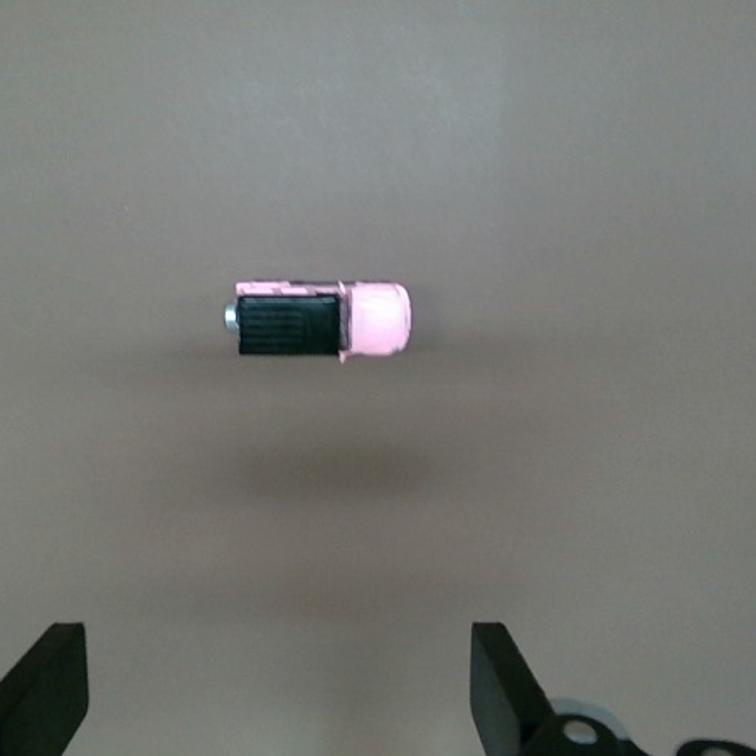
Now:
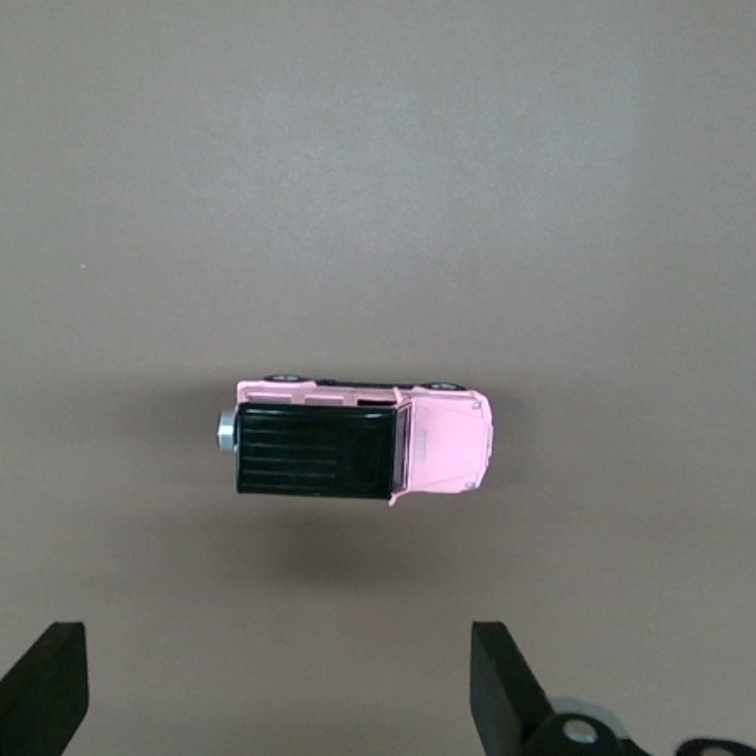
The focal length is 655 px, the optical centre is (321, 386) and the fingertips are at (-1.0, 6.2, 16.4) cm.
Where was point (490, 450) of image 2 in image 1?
[409, 324]
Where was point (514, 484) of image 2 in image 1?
[430, 350]
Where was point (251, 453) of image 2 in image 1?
[247, 328]
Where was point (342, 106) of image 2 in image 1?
[299, 89]
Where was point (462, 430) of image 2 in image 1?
[387, 309]
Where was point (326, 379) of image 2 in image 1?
[296, 280]
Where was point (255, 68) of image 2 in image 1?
[237, 63]
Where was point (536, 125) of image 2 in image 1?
[434, 95]
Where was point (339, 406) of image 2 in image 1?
[303, 296]
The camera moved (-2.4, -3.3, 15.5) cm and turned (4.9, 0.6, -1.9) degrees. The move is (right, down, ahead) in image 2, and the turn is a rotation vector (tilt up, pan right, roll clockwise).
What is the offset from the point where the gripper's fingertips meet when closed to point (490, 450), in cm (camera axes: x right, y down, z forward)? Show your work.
In image 1: (409, 324)
Lens distortion: small
With the camera's turn undone = (409, 324) rotated by (-4.9, -0.6, 1.9) degrees = (403, 383)
Disparity in x = 403 - 490 = -87 px
Pixels from centre = 403 - 321 = 82 px
Depth = (focal length · move right - pixels from centre · move ahead) / disparity = (655 · (-2.4) - 82 · 15.5) / (-87) = (-1572 - 1271) / (-87) = -2843 / (-87) = 32.7 cm
Right of the camera = (x - centre x) · depth / focal length = (490 - 321) · 32.7 / 655 = 8.4 cm
Down from the camera = (y - centre y) · depth / focal length = (450 - 386) · 32.7 / 655 = 3.2 cm
From the fingertips = (right, down, depth) - fingertips = (8.4, 3.2, 32.7) - (-1.0, 6.2, 16.4) = (9.4, -3.0, 16.3) cm
If I closed now, would that point be between the fingertips? no
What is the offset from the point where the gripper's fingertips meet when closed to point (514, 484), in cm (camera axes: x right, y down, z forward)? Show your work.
In image 1: (430, 350)
Lens distortion: small
With the camera's turn undone = (430, 350) rotated by (-4.9, -0.6, 1.9) degrees = (423, 410)
Disparity in x = 423 - 514 = -91 px
Pixels from centre = 423 - 321 = 102 px
Depth = (focal length · move right - pixels from centre · move ahead) / disparity = (655 · (-2.4) - 102 · 15.5) / (-91) = (-1572 - 1581) / (-91) = -3153 / (-91) = 34.6 cm
Right of the camera = (x - centre x) · depth / focal length = (514 - 321) · 34.6 / 655 = 10.2 cm
Down from the camera = (y - centre y) · depth / focal length = (484 - 386) · 34.6 / 655 = 5.2 cm
From the fingertips = (right, down, depth) - fingertips = (10.2, 5.2, 34.6) - (-1.0, 6.2, 16.4) = (11.2, -1.0, 18.2) cm
If I closed now, would that point be between the fingertips? no
